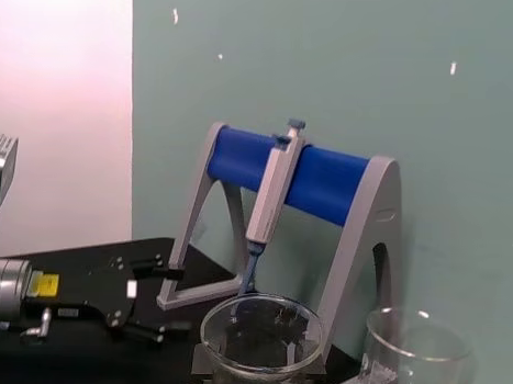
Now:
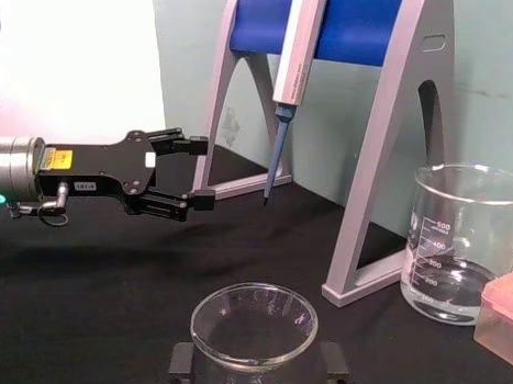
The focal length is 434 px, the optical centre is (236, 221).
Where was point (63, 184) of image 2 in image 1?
[47, 311]
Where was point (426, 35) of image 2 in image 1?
[380, 209]
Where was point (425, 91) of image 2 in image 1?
[378, 250]
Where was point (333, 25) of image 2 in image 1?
[302, 181]
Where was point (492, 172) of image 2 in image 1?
[432, 320]
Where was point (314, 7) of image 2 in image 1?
[287, 165]
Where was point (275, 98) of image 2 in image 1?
[248, 235]
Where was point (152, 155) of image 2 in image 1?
[133, 283]
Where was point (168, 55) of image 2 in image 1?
[142, 149]
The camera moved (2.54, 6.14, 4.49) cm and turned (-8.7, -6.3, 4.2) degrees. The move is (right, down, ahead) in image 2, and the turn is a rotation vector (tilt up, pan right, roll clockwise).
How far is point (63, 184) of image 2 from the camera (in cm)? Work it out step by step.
Same point in image 1: (47, 311)
Lens distortion: small
Without the rotation = (47, 311) rotated by (8.7, 6.3, -4.2) degrees = (109, 253)
Parallax in y = 253 - 184 = 69 px
Pixels from centre = 253 - 221 = 32 px
Depth = (focal length × move down - pixels from centre × move ahead) / parallax = (434 × 6.14 - 32 × 4.49) / 69 = (2664.76 - 143.68) / 69 = 2521.08 / 69 = 36.5 cm
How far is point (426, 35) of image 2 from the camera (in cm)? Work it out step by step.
Same point in image 1: (380, 209)
Lens distortion: small
Without the rotation = (380, 209) rotated by (8.7, 6.3, -4.2) degrees = (435, 127)
Parallax in y = 127 - 35 = 92 px
Pixels from centre = 127 - 221 = -94 px
Depth = (focal length × move down - pixels from centre × move ahead) / parallax = (434 × 6.14 - (-94) × 4.49) / 92 = (2664.76 - (-422.06)) / 92 = 3086.82 / 92 = 33.6 cm
